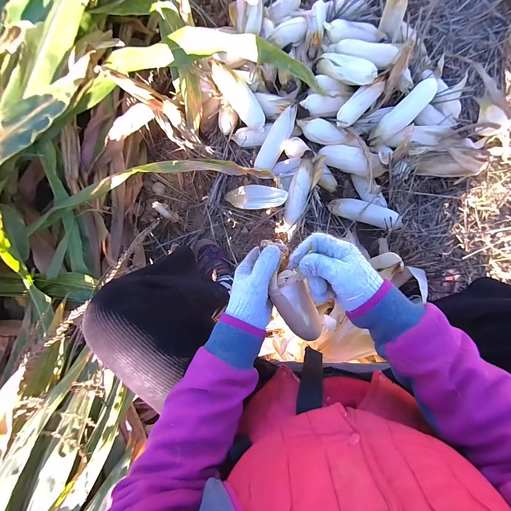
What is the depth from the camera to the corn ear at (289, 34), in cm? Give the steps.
Opposite edges: (267, 40), (307, 24)
Real size across the view ≈ 13.2 cm
Size in pixels = √((307 - 267)² + (40 - 24)²) = 43 px
Focal length ≈ 260 px
Distance from the camera = focal length × real size / size in pixels = 260 × 13.2 / 43 = 79.8 cm
